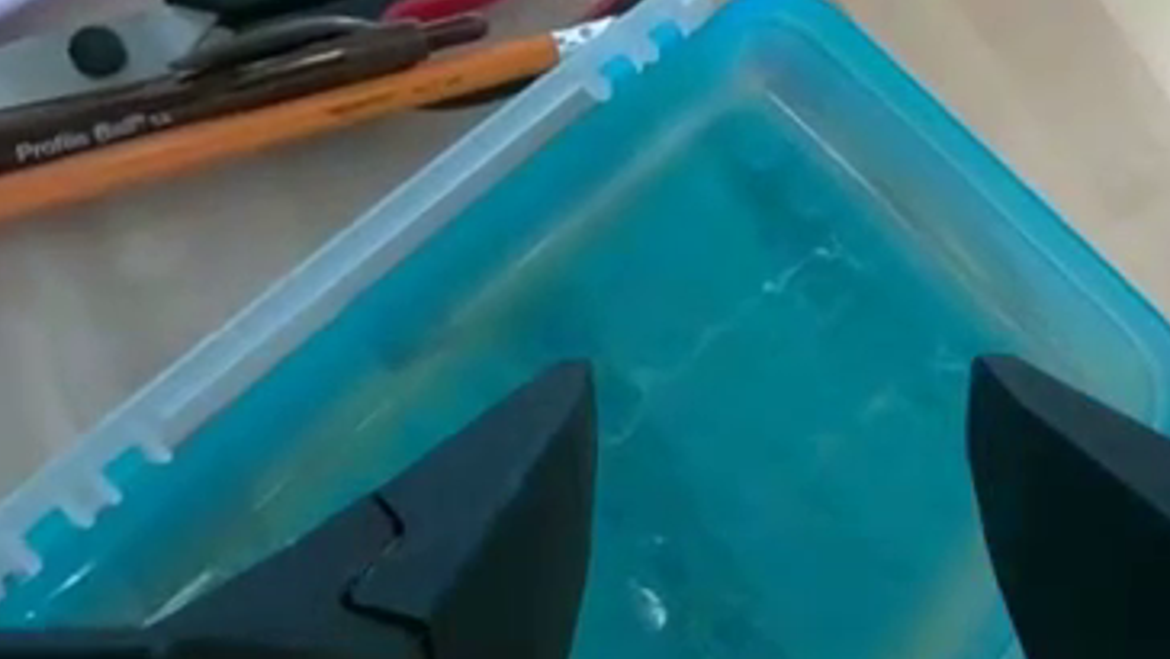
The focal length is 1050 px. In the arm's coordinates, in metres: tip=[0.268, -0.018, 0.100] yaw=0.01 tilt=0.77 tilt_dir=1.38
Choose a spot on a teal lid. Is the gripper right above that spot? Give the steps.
Teal lid: pixel (647, 403)
Going straight down, the gripper lands at: (656, 538)
Offset right in the image: about -0.003 m
Offset up in the image: about 0.027 m
Image right, in the arm's axes = (cos(yaw), sin(yaw)) = (cos(0.01), sin(0.01)) = (1.000, 0.010)
Image up, in the arm's axes = (-sin(yaw), cos(yaw)) = (-0.010, 1.000)
Move = offset right * image right + offset up * image up = -0.003 * (1.000, 0.010) + 0.027 * (-0.010, 1.000) = (-0.003, 0.027) m
Target = tip + move = (0.268, -0.018) + (-0.003, 0.027) = (0.265, 0.009) m
Distance to move = sqrt((-0.003)^2 + 0.027^2) = 0.027 m
Lined up (within 0.02 m)? 0.027 >= 0.02, so no
